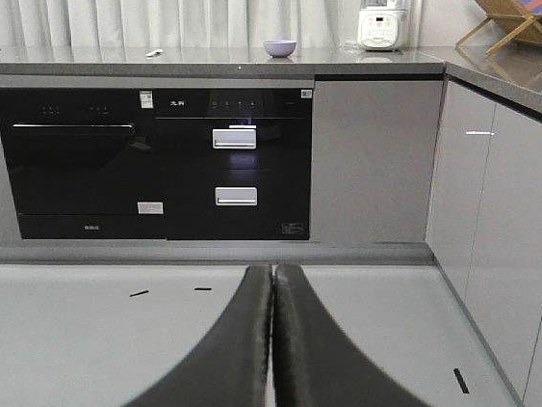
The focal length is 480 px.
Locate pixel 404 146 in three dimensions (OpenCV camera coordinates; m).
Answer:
(0.498, -0.214, 1.767)

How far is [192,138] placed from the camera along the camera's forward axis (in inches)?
70.32

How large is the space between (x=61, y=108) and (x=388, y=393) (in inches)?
74.39

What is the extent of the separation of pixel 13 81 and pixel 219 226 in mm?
916

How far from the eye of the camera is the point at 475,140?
140.5cm

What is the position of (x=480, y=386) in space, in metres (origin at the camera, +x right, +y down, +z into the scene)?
(0.551, 0.479, 1.283)

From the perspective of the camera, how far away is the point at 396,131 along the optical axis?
1.75 meters

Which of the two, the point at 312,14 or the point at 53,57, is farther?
the point at 312,14

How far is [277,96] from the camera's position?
1715 millimetres

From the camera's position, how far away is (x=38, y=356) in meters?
1.49

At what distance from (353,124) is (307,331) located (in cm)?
170.9

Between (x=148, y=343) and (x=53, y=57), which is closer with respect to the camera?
(x=148, y=343)

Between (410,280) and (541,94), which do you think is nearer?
(541,94)

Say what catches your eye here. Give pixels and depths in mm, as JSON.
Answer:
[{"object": "short pale spoon", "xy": [155, 53], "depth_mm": 1950}, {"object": "small round lavender plastic bowl", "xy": [280, 48], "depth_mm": 1773}]

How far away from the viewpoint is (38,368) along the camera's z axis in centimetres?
144.4

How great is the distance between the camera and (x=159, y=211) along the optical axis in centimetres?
191.2

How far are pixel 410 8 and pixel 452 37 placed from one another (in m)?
0.25

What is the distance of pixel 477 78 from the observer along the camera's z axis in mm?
1369
